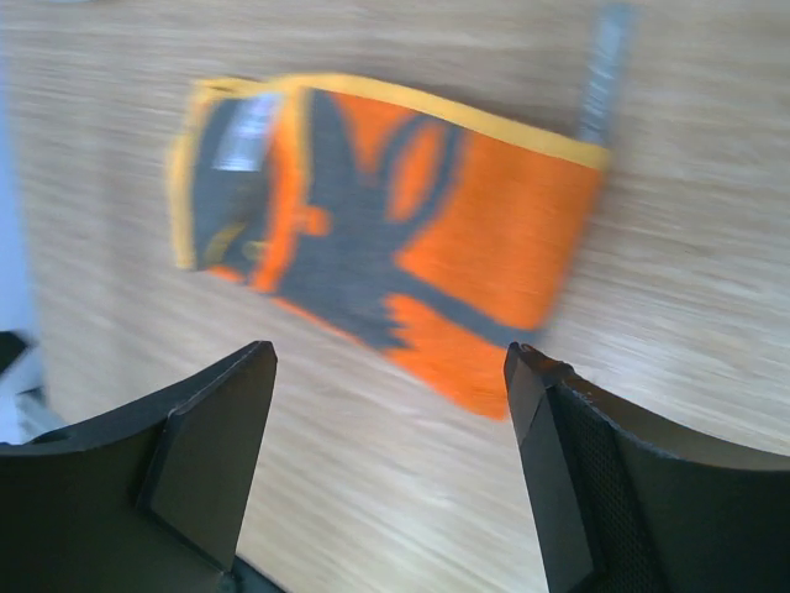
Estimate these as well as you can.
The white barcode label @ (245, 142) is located 17.9 cm from the end effector's fingertips.
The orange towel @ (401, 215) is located 12.1 cm from the end effector's fingertips.
